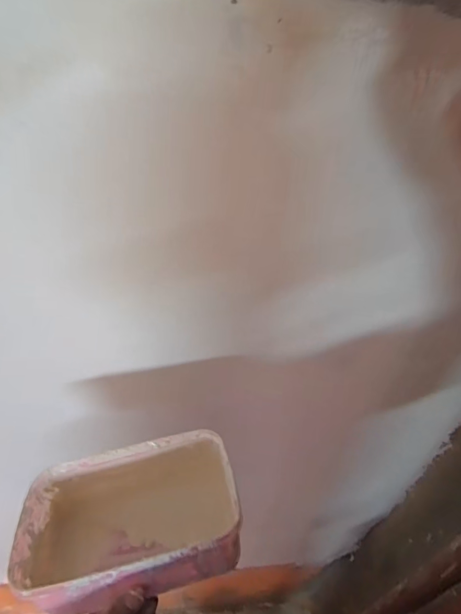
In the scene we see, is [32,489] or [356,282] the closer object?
[32,489]

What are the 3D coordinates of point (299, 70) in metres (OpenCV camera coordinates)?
(0.052, -0.179, 0.275)

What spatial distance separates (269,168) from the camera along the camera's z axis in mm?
326

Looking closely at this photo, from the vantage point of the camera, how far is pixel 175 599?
1.46 m

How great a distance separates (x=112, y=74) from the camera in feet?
0.91

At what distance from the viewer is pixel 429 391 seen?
58.6 centimetres

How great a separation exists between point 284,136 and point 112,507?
15.25 inches

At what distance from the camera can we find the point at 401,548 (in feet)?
2.90

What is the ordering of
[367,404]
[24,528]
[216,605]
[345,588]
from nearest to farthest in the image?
1. [24,528]
2. [367,404]
3. [345,588]
4. [216,605]

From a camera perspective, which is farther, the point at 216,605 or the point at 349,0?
the point at 216,605

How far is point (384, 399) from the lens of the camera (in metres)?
0.59

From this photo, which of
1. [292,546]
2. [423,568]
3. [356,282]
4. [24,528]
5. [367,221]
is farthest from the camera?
[292,546]

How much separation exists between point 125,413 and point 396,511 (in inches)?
29.06

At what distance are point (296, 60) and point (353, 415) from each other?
1.792 feet

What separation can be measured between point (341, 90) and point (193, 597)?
1872 mm

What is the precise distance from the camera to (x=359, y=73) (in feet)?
0.92

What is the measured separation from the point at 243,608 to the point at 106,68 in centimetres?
195.7

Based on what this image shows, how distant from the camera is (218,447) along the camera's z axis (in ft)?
1.16

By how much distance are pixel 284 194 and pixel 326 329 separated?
20.4cm

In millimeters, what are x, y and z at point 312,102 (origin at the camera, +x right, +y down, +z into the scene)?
(65, -163, 290)

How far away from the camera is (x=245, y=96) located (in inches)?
11.27

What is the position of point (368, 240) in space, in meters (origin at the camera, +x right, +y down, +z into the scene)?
(0.145, -0.069, 0.383)

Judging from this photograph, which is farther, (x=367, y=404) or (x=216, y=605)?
(x=216, y=605)
